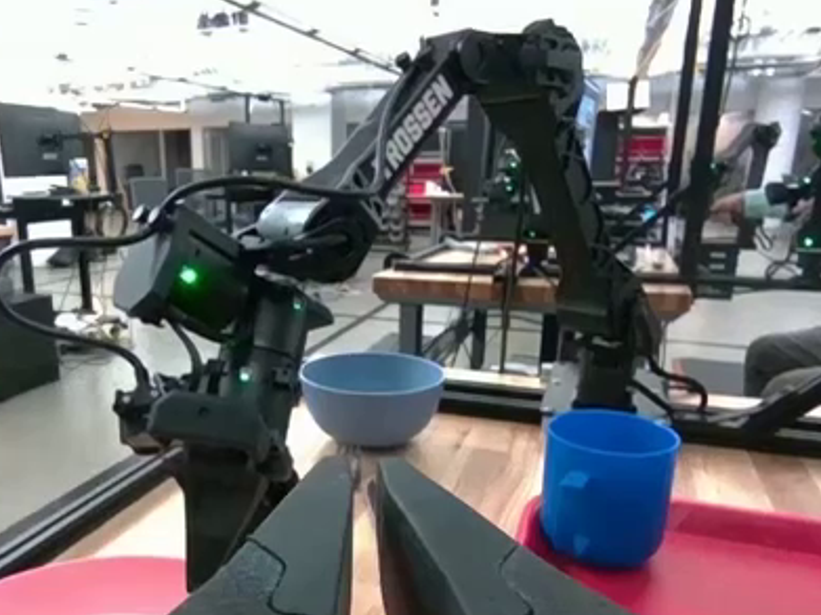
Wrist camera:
Q1. Turning the camera which way, left or right, would succeed in moving the blue cup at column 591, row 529 toward the centre of the frame?
A1. right

Q2. Would the centre of the photo get closer to the blue cup if the blue cup were nudged slightly rightward?
A2. no

